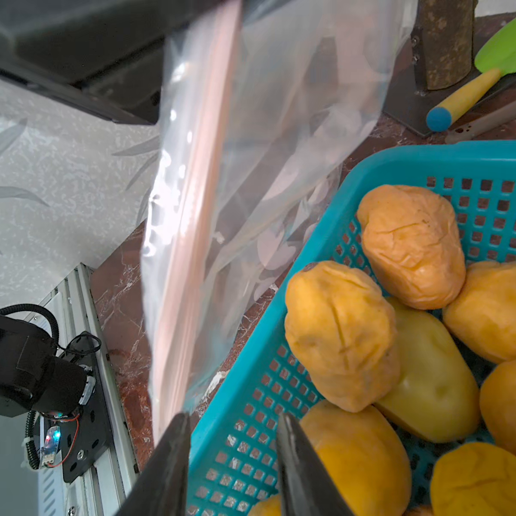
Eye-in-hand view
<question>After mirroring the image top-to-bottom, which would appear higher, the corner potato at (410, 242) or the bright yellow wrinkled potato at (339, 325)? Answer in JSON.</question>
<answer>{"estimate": "the bright yellow wrinkled potato"}</answer>
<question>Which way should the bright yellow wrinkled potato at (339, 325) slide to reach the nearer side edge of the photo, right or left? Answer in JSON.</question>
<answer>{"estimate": "right"}</answer>
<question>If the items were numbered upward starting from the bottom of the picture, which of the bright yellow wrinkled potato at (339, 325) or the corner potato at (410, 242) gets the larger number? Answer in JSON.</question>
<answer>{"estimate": "the corner potato"}</answer>
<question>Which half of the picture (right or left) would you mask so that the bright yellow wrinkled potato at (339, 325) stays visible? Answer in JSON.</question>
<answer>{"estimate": "left"}</answer>
